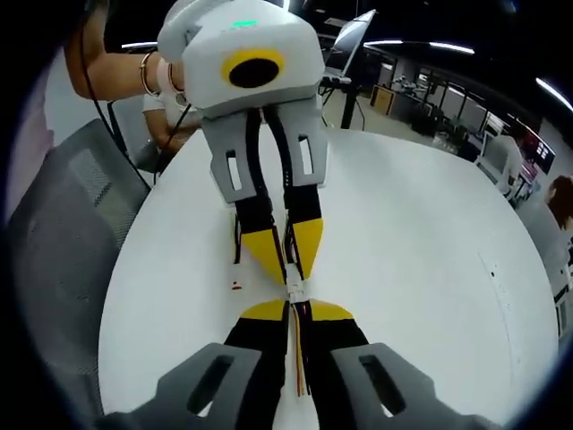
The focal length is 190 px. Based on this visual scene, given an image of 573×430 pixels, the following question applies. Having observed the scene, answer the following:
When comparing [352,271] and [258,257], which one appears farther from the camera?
[352,271]

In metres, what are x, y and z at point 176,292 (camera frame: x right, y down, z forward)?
(-0.119, 0.078, 0.153)

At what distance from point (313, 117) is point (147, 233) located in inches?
9.60

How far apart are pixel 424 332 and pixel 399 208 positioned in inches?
7.67

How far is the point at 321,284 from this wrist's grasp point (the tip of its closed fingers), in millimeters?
54

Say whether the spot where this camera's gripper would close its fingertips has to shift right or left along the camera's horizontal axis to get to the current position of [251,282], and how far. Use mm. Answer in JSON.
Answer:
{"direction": "left", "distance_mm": 53}

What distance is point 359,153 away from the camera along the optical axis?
38.9cm

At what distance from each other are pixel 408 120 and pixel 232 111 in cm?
483.6

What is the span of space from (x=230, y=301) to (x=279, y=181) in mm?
192

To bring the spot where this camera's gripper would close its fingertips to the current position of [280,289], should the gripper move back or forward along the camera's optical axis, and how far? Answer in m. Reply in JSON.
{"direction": "forward", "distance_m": 0.043}

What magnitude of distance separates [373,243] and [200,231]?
214 millimetres

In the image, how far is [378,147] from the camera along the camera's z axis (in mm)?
432

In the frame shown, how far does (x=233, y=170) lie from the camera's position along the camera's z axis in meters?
0.12

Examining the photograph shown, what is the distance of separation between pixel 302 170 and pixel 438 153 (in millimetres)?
682

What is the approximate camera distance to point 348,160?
1.177 feet

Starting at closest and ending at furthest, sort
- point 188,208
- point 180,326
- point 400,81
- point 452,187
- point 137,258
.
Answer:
point 180,326
point 137,258
point 188,208
point 452,187
point 400,81

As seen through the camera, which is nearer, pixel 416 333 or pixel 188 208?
pixel 416 333

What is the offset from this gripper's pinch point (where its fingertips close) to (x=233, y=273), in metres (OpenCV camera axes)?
(-0.073, 0.003, 0.050)

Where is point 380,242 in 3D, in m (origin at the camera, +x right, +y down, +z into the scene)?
(0.109, 0.034, 0.219)

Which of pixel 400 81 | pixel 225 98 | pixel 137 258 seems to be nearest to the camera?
pixel 225 98

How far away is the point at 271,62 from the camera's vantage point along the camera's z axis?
0.06 metres

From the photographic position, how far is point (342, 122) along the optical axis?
2.093 feet

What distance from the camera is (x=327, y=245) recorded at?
0.695 feet

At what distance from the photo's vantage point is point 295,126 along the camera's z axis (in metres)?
0.11

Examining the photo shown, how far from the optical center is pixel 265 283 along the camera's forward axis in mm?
174

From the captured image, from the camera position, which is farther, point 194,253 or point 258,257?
point 194,253

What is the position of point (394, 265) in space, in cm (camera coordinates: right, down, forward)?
(12.0, 5.9, 19.6)
